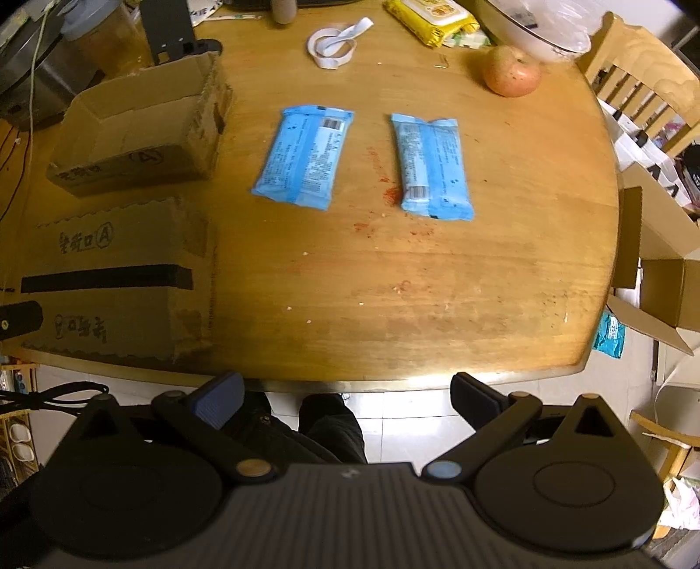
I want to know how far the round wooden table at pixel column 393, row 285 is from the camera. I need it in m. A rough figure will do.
In this image, the depth of the round wooden table at pixel column 393, row 285 is roughly 0.31 m.
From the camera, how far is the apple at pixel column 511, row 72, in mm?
The range from the camera to the apple at pixel column 511, row 72 is 278 mm.
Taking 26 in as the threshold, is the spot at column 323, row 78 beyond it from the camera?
No
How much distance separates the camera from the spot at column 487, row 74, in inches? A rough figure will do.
The depth of the spot at column 487, row 74 is 12 in.
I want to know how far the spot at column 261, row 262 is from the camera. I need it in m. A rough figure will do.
From the viewpoint of this photo, the spot at column 261, row 262 is 0.31 m away.
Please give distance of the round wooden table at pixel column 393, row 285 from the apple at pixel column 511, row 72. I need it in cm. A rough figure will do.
The estimated distance from the apple at pixel column 511, row 72 to the round wooden table at pixel column 393, row 285 is 29 cm.
